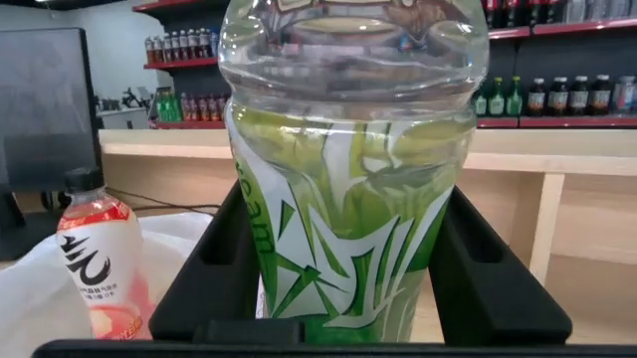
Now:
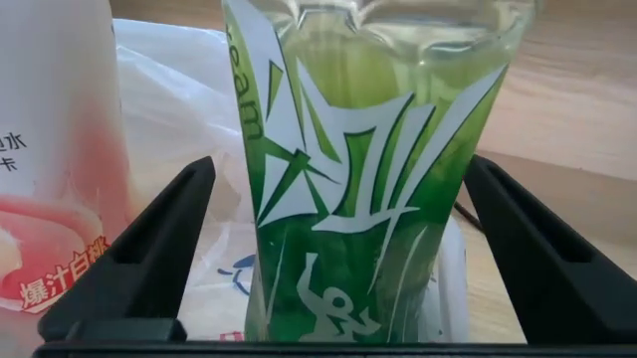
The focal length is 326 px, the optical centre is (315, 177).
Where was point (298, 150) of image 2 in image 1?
moved
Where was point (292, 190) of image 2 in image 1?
moved
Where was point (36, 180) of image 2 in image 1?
[118, 297]
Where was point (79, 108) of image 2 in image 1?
[132, 271]
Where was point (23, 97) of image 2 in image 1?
[117, 273]
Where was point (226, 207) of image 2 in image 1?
hidden
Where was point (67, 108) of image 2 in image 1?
[128, 272]
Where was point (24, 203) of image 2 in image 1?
[114, 306]
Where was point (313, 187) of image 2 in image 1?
moved
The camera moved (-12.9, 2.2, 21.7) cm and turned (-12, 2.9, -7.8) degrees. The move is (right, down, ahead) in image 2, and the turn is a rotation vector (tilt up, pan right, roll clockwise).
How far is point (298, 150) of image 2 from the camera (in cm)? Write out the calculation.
In image 1: it moved, so can't triangulate
Estimated depth ≈ 7.1 cm
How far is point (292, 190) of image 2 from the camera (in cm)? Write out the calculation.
In image 1: it moved, so can't triangulate
Estimated depth ≈ 7.5 cm
